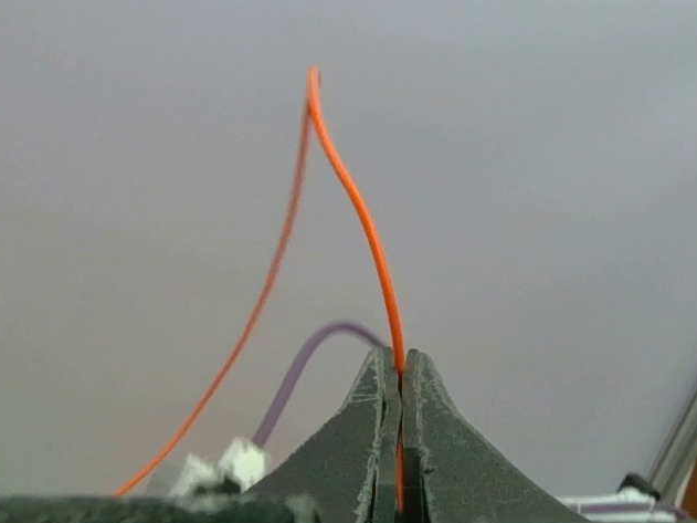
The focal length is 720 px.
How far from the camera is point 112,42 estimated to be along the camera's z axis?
0.72 m

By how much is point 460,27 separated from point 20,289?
54.4 centimetres

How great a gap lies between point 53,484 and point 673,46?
854mm

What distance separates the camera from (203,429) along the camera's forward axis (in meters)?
0.85

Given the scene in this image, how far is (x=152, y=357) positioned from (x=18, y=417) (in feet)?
0.59

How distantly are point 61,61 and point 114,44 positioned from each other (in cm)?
5.6

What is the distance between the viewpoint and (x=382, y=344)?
0.81 meters

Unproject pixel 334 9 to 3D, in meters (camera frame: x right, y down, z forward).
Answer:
(-0.013, -0.244, 0.705)

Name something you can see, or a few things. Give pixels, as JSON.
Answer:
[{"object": "orange cable", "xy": [363, 211]}]

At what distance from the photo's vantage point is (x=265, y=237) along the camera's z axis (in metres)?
0.78

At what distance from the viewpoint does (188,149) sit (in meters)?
0.75

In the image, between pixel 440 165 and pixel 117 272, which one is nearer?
pixel 440 165

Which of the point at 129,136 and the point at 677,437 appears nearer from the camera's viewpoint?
the point at 129,136

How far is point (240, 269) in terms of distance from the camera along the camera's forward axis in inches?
31.00

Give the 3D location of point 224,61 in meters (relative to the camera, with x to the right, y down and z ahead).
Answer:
(-0.121, -0.197, 0.724)

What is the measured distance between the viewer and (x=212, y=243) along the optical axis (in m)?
0.78

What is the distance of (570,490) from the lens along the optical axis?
0.86 metres

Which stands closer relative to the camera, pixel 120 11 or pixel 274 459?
pixel 120 11
